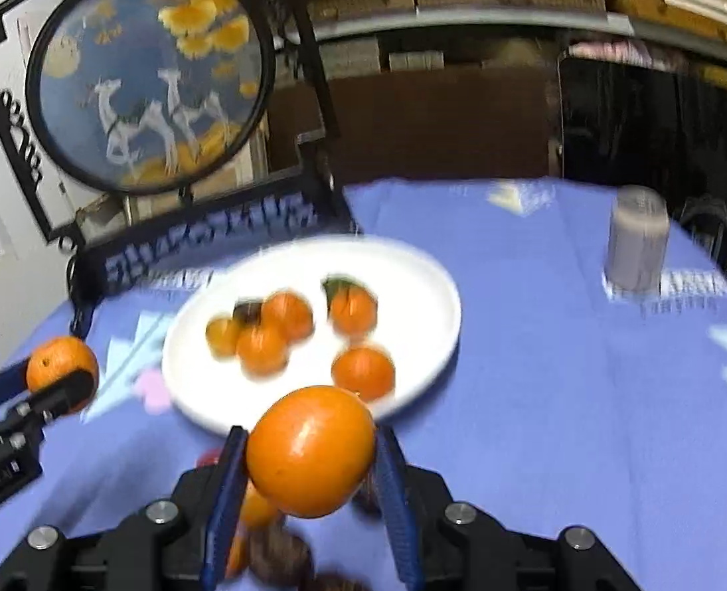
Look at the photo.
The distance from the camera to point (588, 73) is 0.780 meters.
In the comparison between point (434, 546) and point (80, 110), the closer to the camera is point (434, 546).
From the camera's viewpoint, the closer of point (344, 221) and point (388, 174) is point (344, 221).
